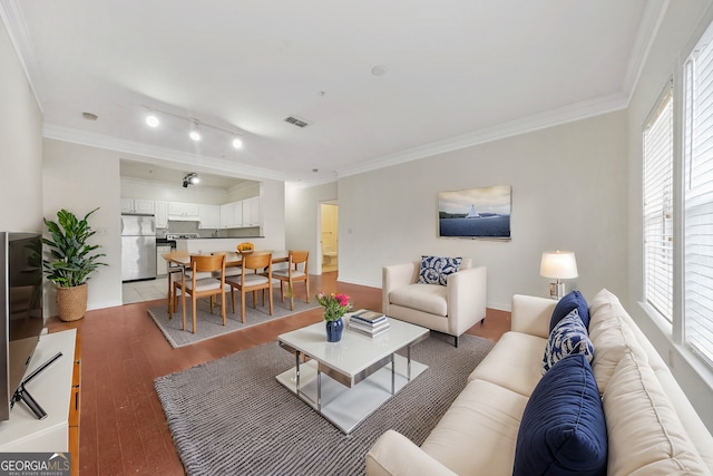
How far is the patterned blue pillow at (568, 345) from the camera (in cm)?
119.9
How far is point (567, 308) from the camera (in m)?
1.61
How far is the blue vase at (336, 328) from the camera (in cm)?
185.2
